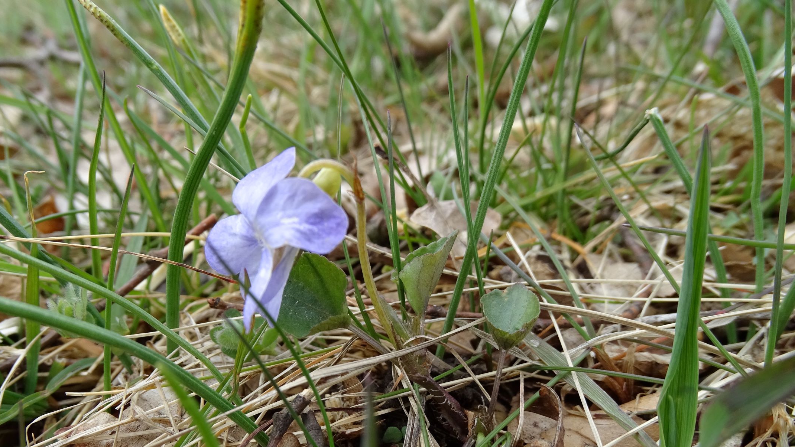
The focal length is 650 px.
The green flower stem located at (368,267) is at a depth of 8.1 centimeters.
Judging from the image, the pale purple violet flower located at (272,231) is about 2.0 centimeters long.
In this image, the depth of the green seedling leaf located at (686,341) is roughly 7.5 centimeters.
